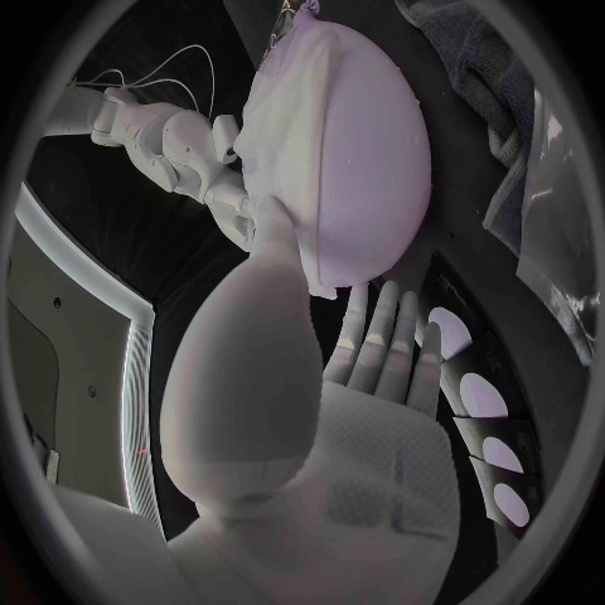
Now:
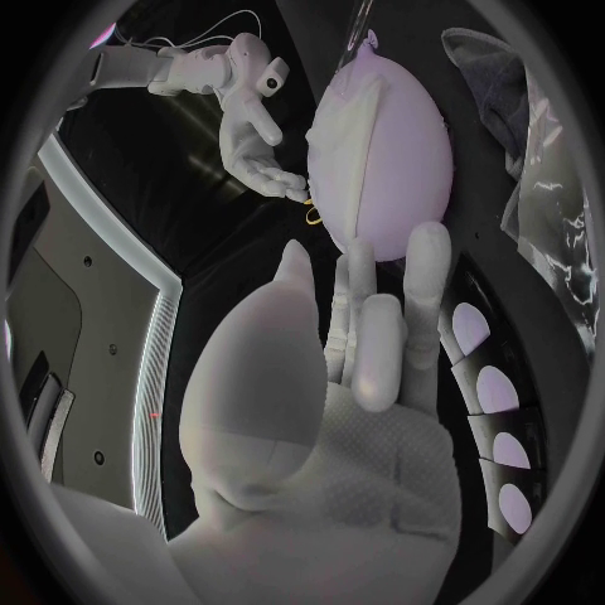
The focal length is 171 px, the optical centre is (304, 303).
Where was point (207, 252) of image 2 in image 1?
[175, 273]
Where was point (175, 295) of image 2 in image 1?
[148, 323]
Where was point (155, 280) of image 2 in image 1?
[126, 310]
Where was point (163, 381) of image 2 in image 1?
[146, 415]
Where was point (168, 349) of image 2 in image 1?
[147, 381]
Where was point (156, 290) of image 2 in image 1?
[128, 321]
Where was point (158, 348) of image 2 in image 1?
[136, 381]
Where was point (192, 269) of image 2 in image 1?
[162, 292]
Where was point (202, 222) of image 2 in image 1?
[167, 243]
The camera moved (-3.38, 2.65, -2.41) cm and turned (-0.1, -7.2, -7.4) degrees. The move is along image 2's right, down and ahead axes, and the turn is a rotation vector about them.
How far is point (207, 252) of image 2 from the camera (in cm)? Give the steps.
Match in image 1: (175, 273)
Lens distortion: too large to triangulate
Depth: about 133.2 cm
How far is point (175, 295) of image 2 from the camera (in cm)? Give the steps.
Match in image 1: (148, 323)
Lens distortion: too large to triangulate
Depth: about 138.8 cm
